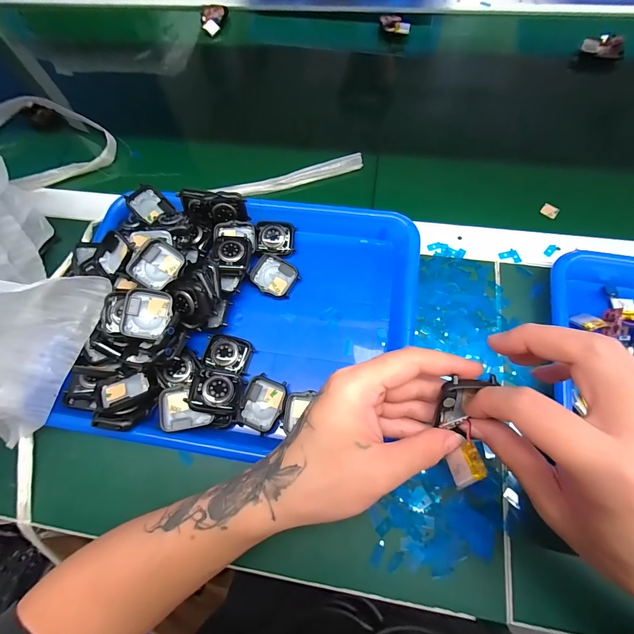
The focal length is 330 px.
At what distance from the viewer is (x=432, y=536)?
25.8 centimetres

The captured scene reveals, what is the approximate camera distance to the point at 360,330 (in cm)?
31.6

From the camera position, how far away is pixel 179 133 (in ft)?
6.992

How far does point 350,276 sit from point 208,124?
7.980 feet

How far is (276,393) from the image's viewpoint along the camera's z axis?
0.971 ft

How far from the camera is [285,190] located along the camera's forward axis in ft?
1.275

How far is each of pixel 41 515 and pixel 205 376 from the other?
0.189 meters

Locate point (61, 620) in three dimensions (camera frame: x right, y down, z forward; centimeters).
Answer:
(-16.0, 19.0, 20.5)

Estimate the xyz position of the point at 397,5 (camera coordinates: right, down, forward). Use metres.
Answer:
(0.119, -0.462, 0.485)

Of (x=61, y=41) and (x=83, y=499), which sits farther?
(x=61, y=41)

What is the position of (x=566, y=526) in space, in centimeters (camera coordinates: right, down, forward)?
(12.4, 10.4, 16.2)

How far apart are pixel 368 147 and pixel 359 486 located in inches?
46.49

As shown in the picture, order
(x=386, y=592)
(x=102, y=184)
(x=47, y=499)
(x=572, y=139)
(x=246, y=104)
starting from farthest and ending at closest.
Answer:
1. (x=246, y=104)
2. (x=572, y=139)
3. (x=102, y=184)
4. (x=47, y=499)
5. (x=386, y=592)

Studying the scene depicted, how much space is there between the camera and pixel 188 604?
0.691 meters

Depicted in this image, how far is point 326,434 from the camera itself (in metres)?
0.180

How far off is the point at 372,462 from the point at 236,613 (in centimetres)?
31.6

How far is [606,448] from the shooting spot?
0.453 feet

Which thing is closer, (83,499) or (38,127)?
(83,499)

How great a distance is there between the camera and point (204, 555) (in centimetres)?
19.7

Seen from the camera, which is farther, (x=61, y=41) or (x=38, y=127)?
(x=61, y=41)

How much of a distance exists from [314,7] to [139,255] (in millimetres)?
503

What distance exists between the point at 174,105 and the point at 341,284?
7.498 feet

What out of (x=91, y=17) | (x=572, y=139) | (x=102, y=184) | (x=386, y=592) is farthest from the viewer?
(x=572, y=139)
